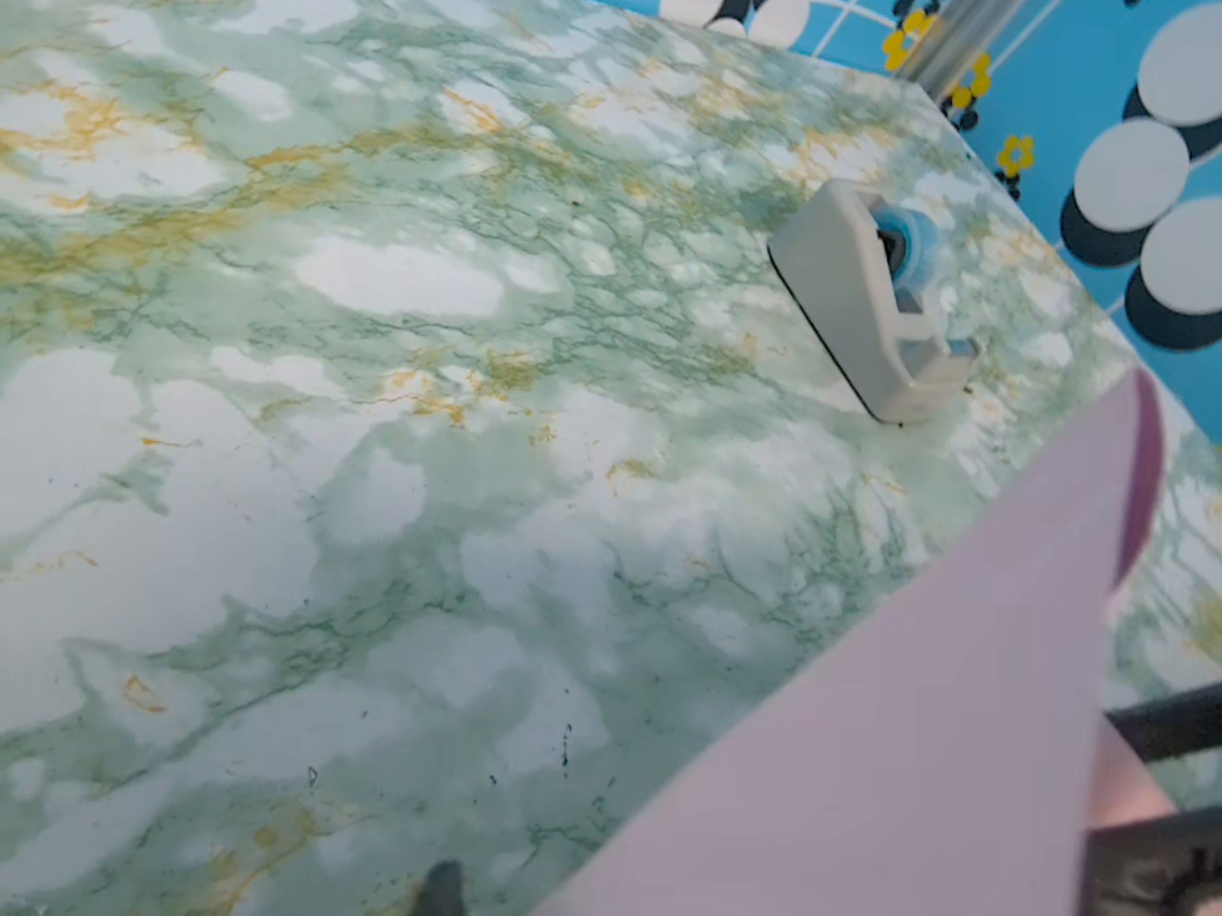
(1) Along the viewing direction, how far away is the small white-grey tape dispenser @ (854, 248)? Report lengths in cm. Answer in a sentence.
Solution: Measured from the camera, the small white-grey tape dispenser @ (854, 248) is 42 cm away.
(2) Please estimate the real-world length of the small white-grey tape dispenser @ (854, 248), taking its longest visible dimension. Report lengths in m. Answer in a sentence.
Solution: Taking its longest dimension, the small white-grey tape dispenser @ (854, 248) measures about 0.12 m.
